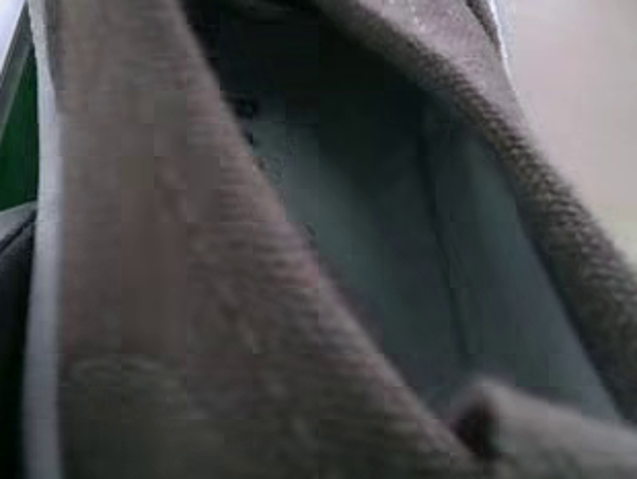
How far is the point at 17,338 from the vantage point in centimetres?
6.6

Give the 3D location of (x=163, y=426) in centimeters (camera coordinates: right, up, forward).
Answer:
(-1.1, -1.4, 5.9)

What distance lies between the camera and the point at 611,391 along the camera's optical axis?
0.07 m

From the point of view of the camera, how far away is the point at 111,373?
0.06m

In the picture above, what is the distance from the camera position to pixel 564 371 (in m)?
0.07

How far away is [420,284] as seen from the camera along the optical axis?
96 millimetres

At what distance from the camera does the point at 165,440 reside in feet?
0.19

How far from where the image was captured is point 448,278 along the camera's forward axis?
96mm

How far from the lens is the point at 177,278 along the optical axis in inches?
2.34

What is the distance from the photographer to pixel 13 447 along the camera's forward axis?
2.47 inches
